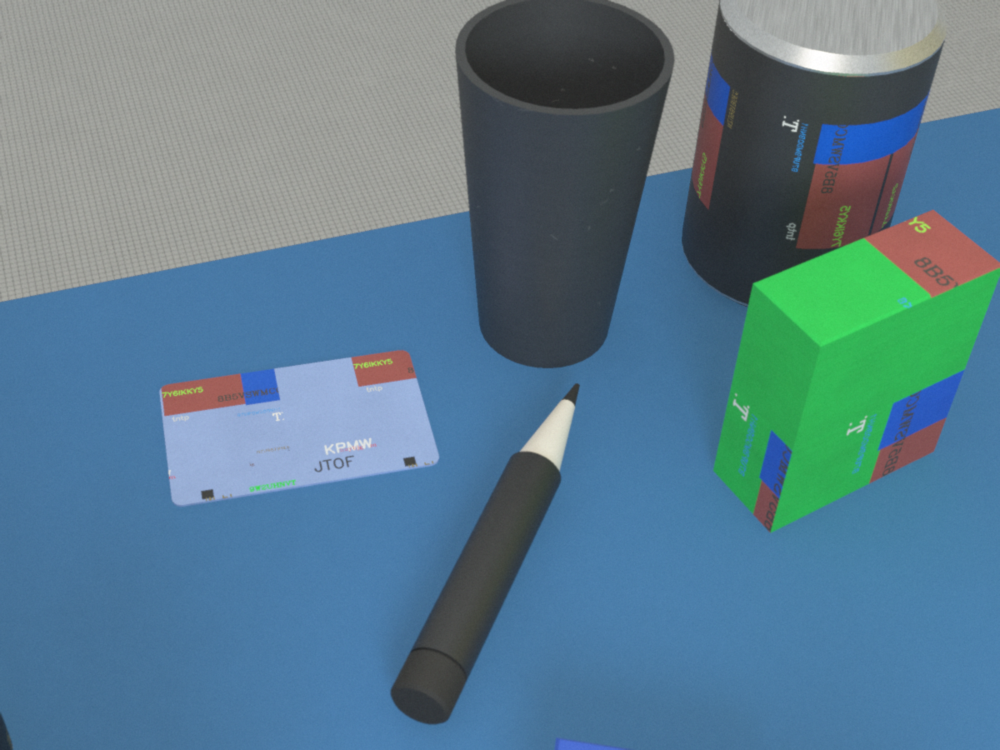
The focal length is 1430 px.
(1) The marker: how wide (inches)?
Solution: Just about 0.7 inches.
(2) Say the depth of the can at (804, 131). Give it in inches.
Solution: 18.2 inches, roughly.
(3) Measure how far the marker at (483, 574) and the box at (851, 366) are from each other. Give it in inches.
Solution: roughly 4.8 inches
